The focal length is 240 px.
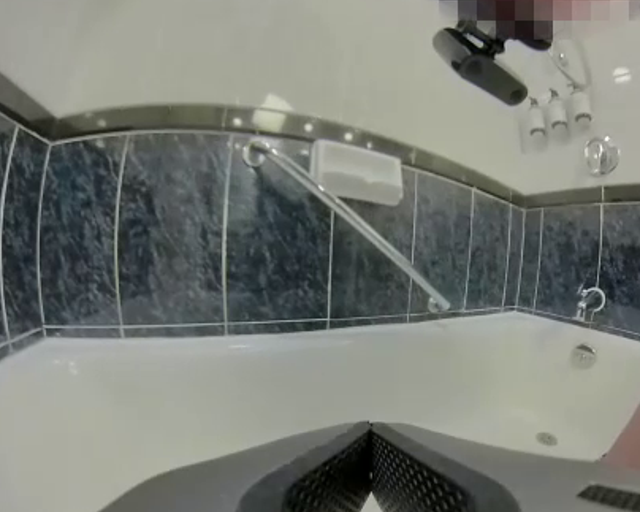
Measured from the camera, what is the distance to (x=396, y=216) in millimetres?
600

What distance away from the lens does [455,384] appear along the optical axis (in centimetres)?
54.8

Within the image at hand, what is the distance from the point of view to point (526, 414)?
513 mm

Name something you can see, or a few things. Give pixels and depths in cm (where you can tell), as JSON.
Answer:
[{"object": "slanted grab rail", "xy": [361, 229], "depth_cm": 48.7}, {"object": "tap", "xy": [590, 301]}]

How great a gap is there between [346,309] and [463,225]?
1.484ft

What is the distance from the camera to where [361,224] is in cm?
48.7

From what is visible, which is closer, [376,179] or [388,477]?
[388,477]

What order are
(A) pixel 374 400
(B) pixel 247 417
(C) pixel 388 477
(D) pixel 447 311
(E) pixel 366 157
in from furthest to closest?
1. (D) pixel 447 311
2. (E) pixel 366 157
3. (A) pixel 374 400
4. (B) pixel 247 417
5. (C) pixel 388 477

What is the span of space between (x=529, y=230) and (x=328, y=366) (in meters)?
0.910

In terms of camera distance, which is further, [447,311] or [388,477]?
[447,311]

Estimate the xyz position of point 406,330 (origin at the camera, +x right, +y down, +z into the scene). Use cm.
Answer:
(22.4, 19.3, 57.6)

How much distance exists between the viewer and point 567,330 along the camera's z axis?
0.513 meters

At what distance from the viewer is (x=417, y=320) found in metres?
0.620

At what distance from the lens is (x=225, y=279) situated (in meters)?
0.496

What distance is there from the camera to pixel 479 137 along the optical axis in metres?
0.680

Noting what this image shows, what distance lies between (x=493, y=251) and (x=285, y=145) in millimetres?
727

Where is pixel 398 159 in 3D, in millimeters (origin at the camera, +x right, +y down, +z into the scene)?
(192, -253, 587)

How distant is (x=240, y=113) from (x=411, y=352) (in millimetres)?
685
